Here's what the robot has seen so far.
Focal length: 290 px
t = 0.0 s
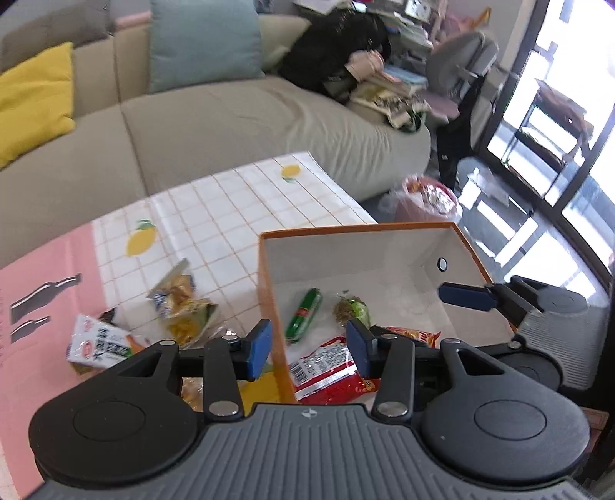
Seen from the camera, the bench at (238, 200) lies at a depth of 51.9 cm.
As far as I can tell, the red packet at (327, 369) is 31.7 cm from the camera.
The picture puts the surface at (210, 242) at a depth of 44.7 cm.
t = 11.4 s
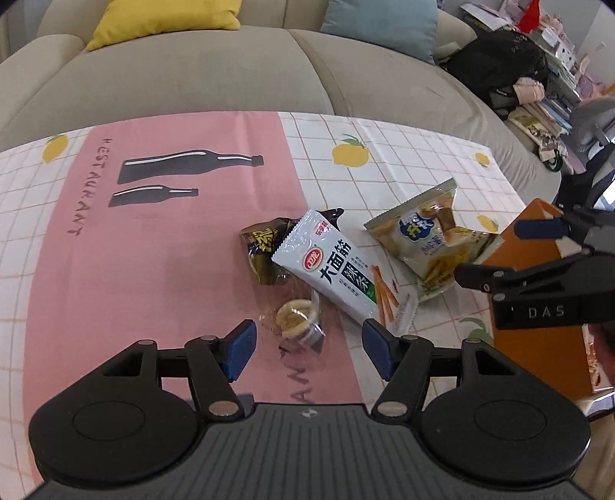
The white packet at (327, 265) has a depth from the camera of 22.6 cm.
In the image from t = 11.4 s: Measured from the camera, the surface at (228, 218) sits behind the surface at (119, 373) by 19.9 cm.
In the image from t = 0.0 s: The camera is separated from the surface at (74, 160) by 51.5 cm.
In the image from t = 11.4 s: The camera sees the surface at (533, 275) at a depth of 12.5 cm.
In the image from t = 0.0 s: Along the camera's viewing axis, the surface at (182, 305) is 30.6 cm out.
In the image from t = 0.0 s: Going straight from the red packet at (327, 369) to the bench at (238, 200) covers 34.6 cm.
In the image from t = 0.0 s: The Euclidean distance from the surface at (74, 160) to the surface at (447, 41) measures 136.0 cm.
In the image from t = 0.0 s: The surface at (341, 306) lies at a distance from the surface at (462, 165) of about 185.9 cm.
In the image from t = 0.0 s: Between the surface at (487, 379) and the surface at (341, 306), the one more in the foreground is the surface at (487, 379).
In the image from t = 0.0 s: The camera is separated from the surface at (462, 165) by 175.3 cm.
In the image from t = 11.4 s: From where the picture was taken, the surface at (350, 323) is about 24.1 cm away.
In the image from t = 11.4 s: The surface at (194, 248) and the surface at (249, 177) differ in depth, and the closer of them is the surface at (194, 248).
